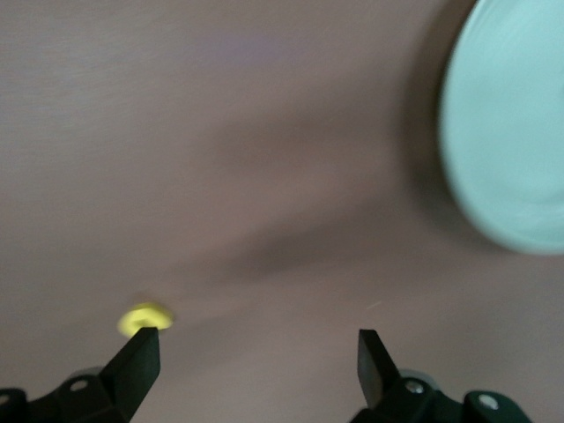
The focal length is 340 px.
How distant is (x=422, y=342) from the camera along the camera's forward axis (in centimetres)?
27.1

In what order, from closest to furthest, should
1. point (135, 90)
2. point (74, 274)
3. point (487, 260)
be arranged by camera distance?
1. point (135, 90)
2. point (74, 274)
3. point (487, 260)

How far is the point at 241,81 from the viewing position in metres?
0.194

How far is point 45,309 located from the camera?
224 millimetres

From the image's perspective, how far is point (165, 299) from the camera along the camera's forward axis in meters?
0.232

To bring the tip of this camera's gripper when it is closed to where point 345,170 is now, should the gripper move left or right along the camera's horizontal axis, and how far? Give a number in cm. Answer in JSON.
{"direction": "right", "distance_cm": 5.0}

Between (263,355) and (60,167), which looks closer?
(60,167)

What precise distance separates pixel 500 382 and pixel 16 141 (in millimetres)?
403

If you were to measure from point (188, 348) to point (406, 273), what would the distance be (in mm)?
168

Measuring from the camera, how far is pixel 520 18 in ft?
0.637

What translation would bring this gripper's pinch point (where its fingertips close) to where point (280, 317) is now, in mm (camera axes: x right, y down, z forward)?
(8, 16, 84)

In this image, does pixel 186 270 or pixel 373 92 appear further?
pixel 186 270

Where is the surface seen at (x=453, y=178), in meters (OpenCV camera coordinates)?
(0.103, -0.021, 0.206)

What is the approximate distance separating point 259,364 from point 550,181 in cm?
24.5

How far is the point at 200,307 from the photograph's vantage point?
0.237 metres

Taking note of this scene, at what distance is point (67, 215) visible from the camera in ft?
0.676

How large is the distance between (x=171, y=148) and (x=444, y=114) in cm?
15.9

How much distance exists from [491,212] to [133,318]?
250 mm

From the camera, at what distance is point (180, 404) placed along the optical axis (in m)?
0.262

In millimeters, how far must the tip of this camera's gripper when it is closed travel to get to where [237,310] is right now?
81

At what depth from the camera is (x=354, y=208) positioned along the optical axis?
0.227 metres

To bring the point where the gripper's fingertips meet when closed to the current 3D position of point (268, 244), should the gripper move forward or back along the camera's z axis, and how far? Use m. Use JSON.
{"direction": "forward", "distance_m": 0.064}

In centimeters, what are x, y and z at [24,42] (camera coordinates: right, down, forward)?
(-13.5, -8.8, 17.5)

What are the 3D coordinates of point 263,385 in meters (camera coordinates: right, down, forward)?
(-0.017, 0.135, 0.266)

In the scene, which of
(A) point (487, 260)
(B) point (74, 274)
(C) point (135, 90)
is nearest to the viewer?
(C) point (135, 90)

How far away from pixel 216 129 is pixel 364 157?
9.3cm

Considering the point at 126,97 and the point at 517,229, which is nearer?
the point at 126,97
